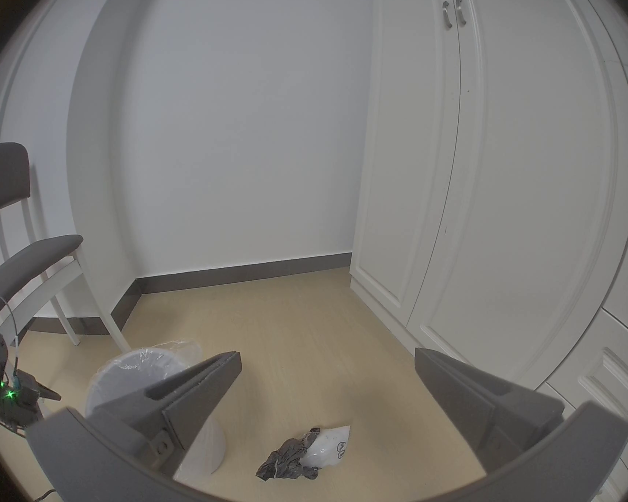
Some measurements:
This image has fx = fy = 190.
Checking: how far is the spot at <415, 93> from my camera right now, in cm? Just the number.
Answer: 41.1
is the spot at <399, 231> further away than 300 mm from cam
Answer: yes
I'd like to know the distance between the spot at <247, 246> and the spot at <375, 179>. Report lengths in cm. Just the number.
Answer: 64.4
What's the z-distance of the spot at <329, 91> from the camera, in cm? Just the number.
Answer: 72.4
